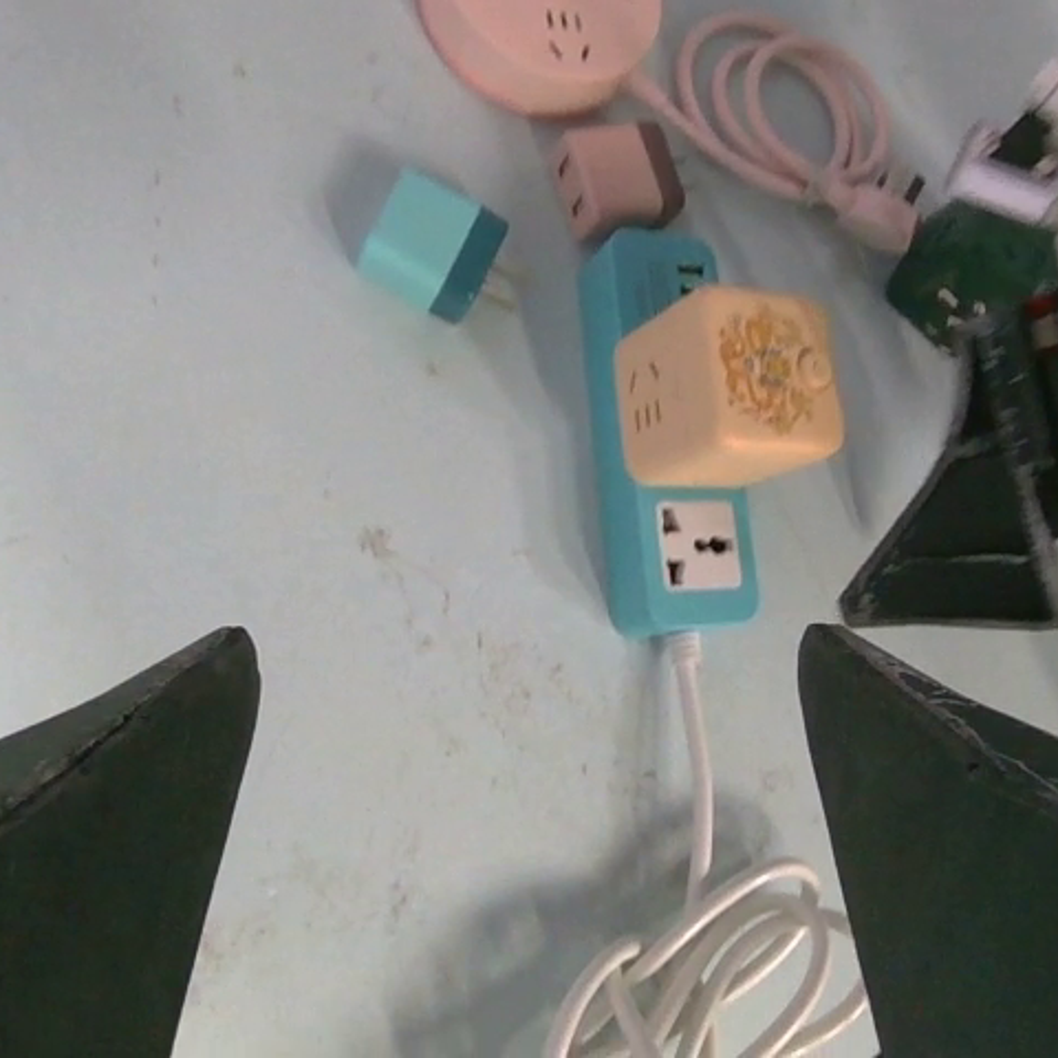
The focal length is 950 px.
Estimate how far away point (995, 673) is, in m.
0.441
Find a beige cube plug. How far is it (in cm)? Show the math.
Position in the image: (732, 417)
Edges: (619, 397), (834, 373)
Size in pixels = sqrt((834 - 619)**2 + (397 - 373)**2) = 216 px
Real size ~ 7.4 cm
Distance = focal length * real size / size in pixels = 950 * 7.4 / 216 = 32.5 cm
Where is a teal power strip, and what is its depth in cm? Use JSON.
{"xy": [675, 530], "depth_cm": 35.7}
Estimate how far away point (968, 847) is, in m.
0.091
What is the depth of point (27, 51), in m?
0.330
